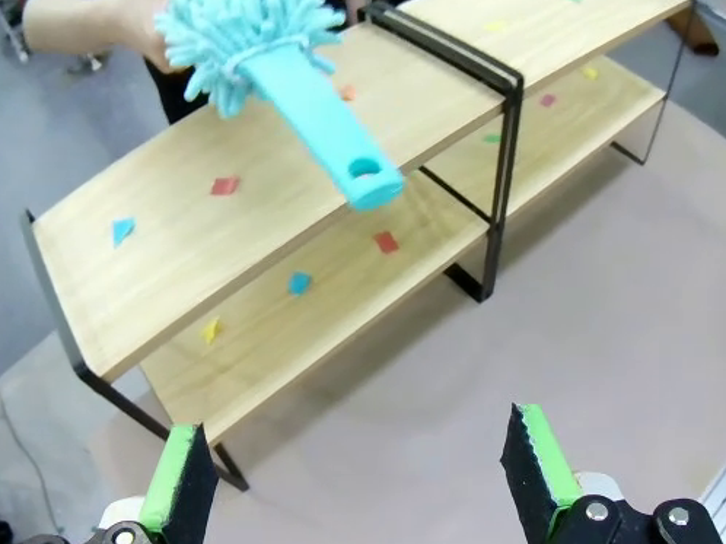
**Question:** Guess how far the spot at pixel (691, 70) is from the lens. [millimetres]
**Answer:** The camera is 2198 mm from the spot at pixel (691, 70).

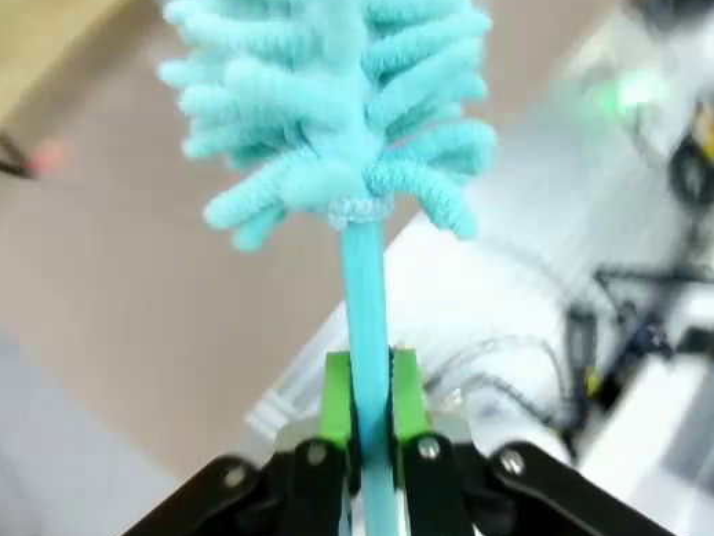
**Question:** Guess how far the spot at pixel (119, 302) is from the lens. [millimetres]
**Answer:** The camera is 543 mm from the spot at pixel (119, 302).

